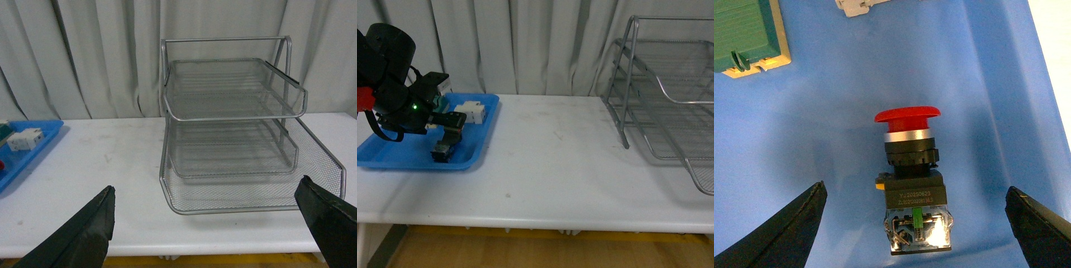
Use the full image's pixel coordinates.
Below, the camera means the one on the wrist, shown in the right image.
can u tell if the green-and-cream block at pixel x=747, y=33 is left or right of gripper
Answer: Left
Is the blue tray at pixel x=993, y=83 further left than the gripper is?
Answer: No
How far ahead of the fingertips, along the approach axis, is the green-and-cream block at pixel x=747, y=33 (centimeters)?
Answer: 6.0cm
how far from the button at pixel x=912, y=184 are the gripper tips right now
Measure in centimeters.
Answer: 1.1cm
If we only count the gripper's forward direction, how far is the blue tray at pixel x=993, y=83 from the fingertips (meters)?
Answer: 0.058m
